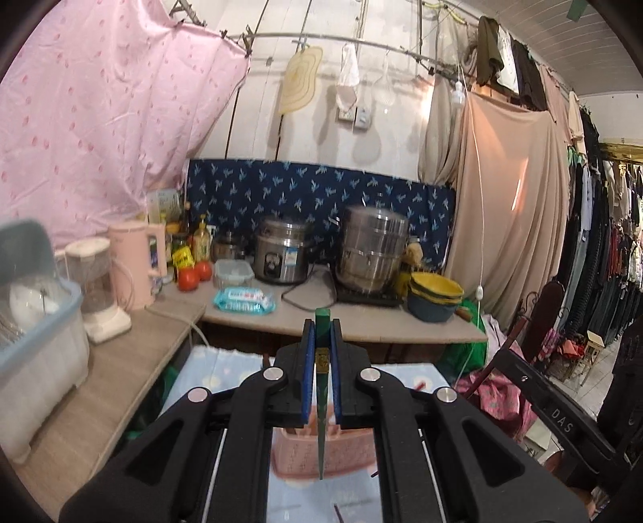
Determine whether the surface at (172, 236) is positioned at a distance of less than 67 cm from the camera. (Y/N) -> N
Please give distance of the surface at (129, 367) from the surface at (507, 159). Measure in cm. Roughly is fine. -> Around 173 cm
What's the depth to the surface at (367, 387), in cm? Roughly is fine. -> Around 7 cm
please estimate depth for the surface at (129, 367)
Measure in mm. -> Around 369 mm
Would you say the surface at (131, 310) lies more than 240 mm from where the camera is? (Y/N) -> Y
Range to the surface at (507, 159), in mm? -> Around 978 mm
